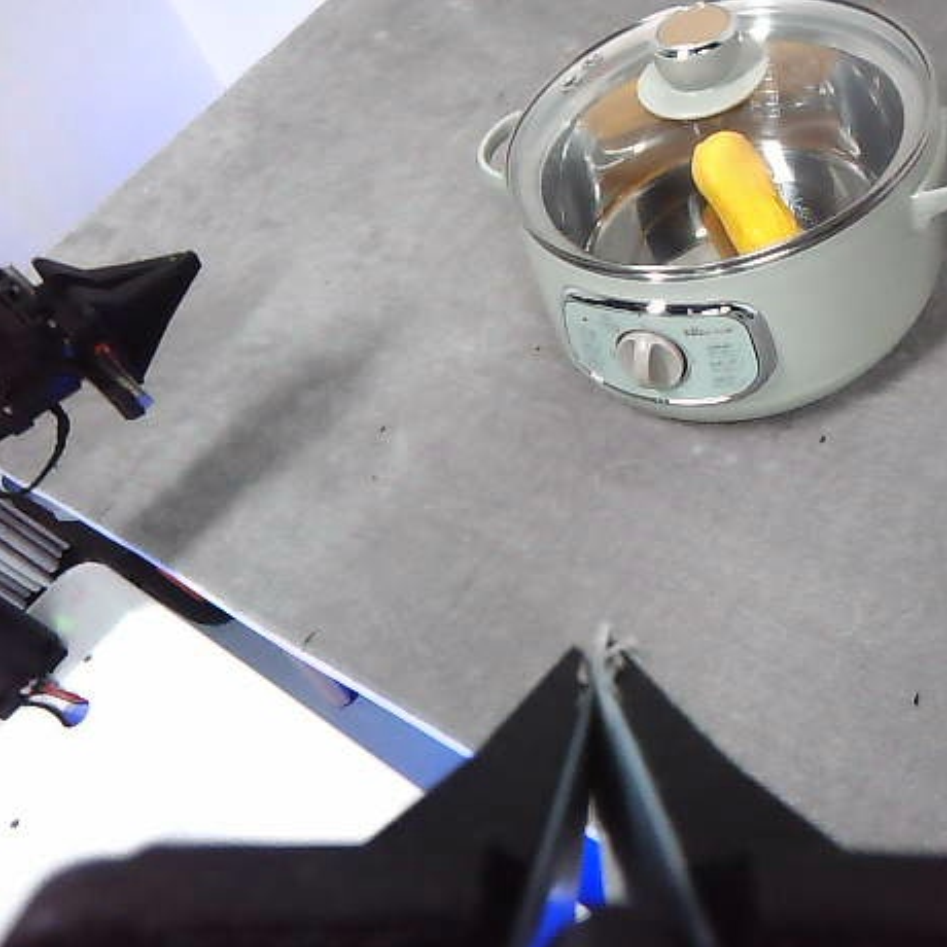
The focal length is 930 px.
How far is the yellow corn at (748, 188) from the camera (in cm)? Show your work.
Actual size ≈ 4.0 cm
Opposite edges: (710, 209), (770, 177)
Size in pixels = √((770 − 710)² + (209 − 177)²) = 68 px
Depth = focal length × actual size / size in pixels = 930 × 4.0 / 68 = 54.7 cm
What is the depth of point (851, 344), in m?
0.503
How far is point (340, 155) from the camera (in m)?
0.834
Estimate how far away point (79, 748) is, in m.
0.540
